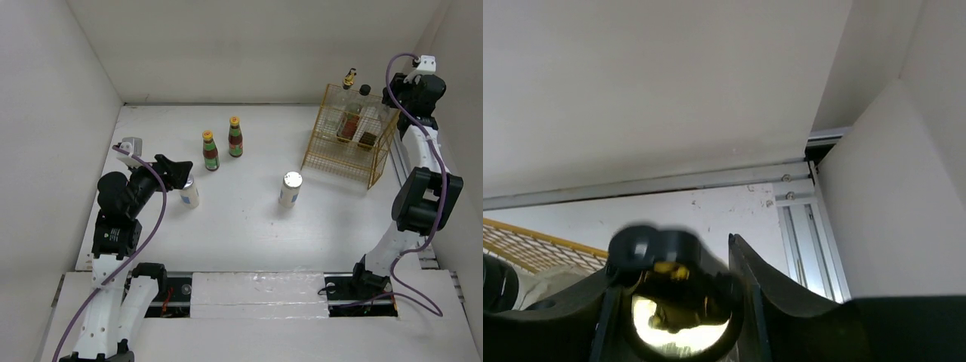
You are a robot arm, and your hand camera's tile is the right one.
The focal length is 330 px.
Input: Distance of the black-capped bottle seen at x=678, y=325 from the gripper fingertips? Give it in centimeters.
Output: approx. 5.2 centimetres
